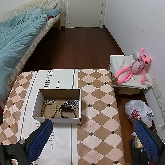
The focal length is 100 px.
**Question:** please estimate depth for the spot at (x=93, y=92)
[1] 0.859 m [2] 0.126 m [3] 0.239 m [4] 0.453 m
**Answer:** [4]

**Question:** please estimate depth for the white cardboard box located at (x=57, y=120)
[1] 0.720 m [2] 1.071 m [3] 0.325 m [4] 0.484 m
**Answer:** [3]

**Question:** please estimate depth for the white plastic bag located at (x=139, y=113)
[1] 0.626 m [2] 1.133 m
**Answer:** [1]

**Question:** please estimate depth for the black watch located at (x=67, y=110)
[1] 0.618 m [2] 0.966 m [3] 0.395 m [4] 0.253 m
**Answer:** [3]

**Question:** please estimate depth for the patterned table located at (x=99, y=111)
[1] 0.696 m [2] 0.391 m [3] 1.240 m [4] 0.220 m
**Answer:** [2]

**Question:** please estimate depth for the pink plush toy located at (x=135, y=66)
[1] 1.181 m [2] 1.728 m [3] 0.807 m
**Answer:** [3]

